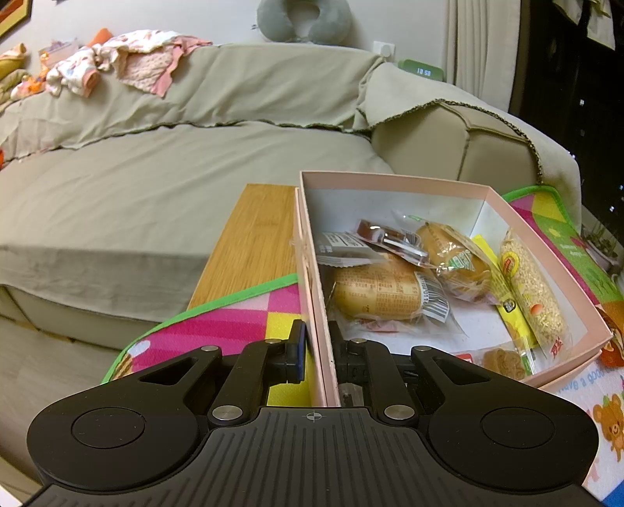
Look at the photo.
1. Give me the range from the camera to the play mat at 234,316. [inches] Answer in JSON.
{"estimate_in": 7.7}
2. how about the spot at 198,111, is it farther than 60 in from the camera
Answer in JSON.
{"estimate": false}
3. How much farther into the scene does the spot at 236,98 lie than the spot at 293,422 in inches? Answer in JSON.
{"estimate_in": 28.8}
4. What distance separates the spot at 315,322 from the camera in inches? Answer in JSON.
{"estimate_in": 5.1}
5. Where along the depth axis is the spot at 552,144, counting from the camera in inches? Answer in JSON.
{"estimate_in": 12.5}
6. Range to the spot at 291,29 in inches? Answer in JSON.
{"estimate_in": 30.1}
